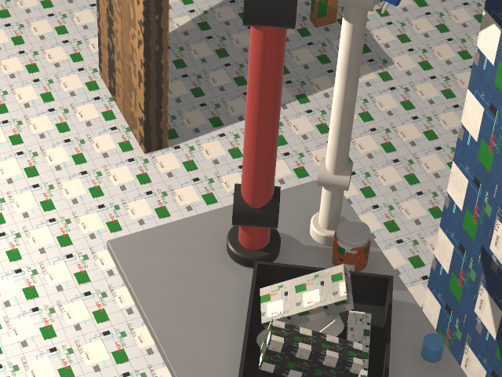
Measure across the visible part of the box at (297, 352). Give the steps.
Real size ≈ 20.0 cm
Endpoints: (263, 343), (360, 370)
Size in pixels = sqrt((360 - 263)^2 + (370 - 343)^2) = 101 px
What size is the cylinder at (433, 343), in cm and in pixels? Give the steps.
Real size ≈ 6.1 cm
Endpoints: (429, 361), (436, 333)
Size in pixels = sqrt((436 - 429)^2 + (361 - 333)^2) = 29 px
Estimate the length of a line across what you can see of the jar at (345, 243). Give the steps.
Real size ≈ 7.9 cm
Endpoints: (333, 242), (369, 247)
Size in pixels = sqrt((369 - 333)^2 + (247 - 242)^2) = 36 px
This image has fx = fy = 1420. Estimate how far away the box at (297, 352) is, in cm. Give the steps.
Depth = focal length * real size / size in pixels = 1420 * 20.0 / 101 = 281.2 cm
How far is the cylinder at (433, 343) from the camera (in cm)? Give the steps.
Depth = focal length * real size / size in pixels = 1420 * 6.1 / 29 = 298.7 cm
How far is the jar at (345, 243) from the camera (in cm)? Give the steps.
Depth = focal length * real size / size in pixels = 1420 * 7.9 / 36 = 311.6 cm
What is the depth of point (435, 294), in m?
3.854
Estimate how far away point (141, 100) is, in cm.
429.2
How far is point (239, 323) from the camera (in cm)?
303.9
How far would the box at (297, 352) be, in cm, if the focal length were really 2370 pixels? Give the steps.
Depth = focal length * real size / size in pixels = 2370 * 20.0 / 101 = 469.3 cm
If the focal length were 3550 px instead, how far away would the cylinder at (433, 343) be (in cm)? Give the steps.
Depth = focal length * real size / size in pixels = 3550 * 6.1 / 29 = 746.7 cm
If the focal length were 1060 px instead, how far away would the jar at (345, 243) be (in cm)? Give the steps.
Depth = focal length * real size / size in pixels = 1060 * 7.9 / 36 = 232.6 cm
